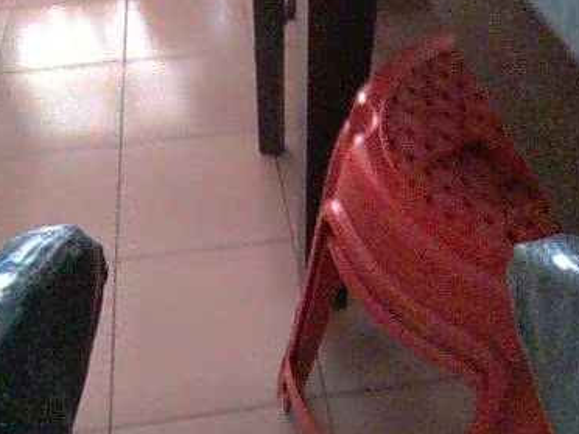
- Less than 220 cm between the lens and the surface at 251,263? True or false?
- True
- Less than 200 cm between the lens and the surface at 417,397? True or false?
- True
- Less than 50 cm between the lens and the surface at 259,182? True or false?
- False
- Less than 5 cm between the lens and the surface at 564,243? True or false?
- False
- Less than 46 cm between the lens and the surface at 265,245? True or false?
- False
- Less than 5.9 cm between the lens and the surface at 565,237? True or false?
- False
